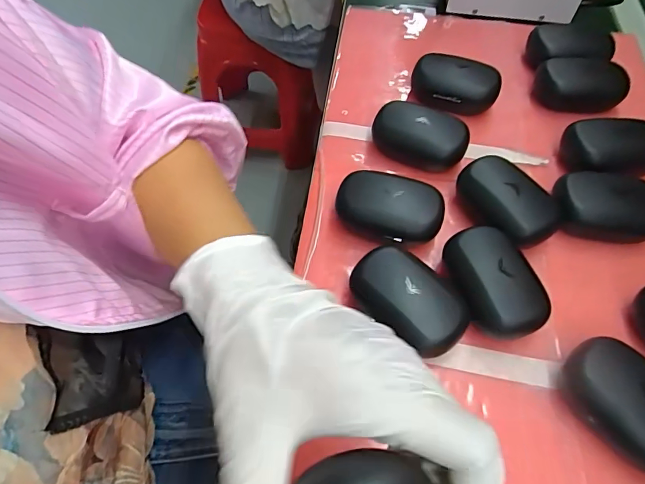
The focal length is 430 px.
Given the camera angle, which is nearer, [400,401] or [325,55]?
[400,401]

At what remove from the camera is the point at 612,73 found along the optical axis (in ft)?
1.42

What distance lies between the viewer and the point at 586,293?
331 mm

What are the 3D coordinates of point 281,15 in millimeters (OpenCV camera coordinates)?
(-91, -508, 956)

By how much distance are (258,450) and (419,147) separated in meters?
0.30

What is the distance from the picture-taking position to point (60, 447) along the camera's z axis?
17.6cm

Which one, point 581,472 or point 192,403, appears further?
point 192,403

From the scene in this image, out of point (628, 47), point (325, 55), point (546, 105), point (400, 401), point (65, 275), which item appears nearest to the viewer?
point (400, 401)

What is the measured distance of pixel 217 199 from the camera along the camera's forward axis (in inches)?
9.87

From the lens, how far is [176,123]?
0.26 m

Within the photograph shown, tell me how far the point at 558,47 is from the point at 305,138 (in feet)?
4.43

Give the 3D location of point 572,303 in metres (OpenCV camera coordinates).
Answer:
(0.191, 0.047, 0.326)

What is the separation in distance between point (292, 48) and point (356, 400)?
3.476ft

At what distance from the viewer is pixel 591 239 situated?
353 mm

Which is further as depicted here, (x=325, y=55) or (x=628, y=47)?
(x=325, y=55)

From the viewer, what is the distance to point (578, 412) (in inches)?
10.66

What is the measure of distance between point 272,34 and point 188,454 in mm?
954

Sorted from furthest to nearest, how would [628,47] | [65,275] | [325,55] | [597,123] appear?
[325,55] → [628,47] → [597,123] → [65,275]

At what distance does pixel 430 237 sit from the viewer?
1.103 feet

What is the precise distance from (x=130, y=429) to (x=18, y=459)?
0.273 ft

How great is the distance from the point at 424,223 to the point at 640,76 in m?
0.45

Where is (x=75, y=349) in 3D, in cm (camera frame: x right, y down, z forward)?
(-11.4, 5.0, 19.7)

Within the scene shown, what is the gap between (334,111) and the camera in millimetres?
445
